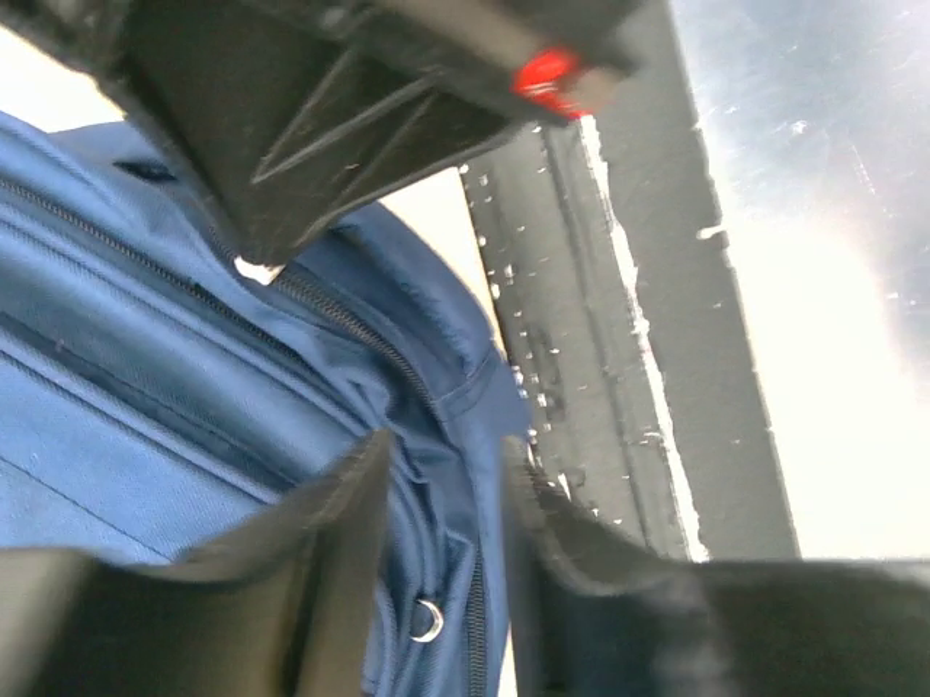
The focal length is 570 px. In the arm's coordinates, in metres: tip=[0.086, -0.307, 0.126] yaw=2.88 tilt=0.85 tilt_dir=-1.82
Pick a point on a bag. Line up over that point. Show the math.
Bag: at (176, 391)
Going straight down, the gripper lands at: (447, 434)
Offset right in the image: about -0.073 m
Offset up in the image: about 0.014 m
Image right, in the arm's axes = (cos(yaw), sin(yaw)) = (cos(2.88), sin(2.88)) = (-0.966, 0.259)
Image up, in the arm's axes = (-sin(yaw), cos(yaw)) = (-0.259, -0.966)
Move = offset right * image right + offset up * image up = -0.073 * (-0.966, 0.259) + 0.014 * (-0.259, -0.966) = (0.067, -0.032) m
New position = tip + move = (0.086, -0.307) + (0.067, -0.032) = (0.153, -0.339) m
Distance to move = sqrt(0.067^2 + (-0.032)^2) = 0.074 m
Lined up before the move (within 0.02 m)? 0.074 >= 0.02, so no
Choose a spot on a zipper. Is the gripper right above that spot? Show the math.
Zipper: at (301, 289)
Going straight down, the gripper lands at: (447, 434)
Offset right in the image: about -0.040 m
Offset up in the image: about 0.042 m
Image right, in the arm's axes = (cos(yaw), sin(yaw)) = (cos(2.88), sin(2.88)) = (-0.966, 0.259)
Image up, in the arm's axes = (-sin(yaw), cos(yaw)) = (-0.259, -0.966)
Move = offset right * image right + offset up * image up = -0.040 * (-0.966, 0.259) + 0.042 * (-0.259, -0.966) = (0.028, -0.051) m
New position = tip + move = (0.086, -0.307) + (0.028, -0.051) = (0.114, -0.358) m
Distance to move = sqrt(0.028^2 + (-0.051)^2) = 0.058 m
Lined up (within 0.02 m)? 0.058 >= 0.02, so no
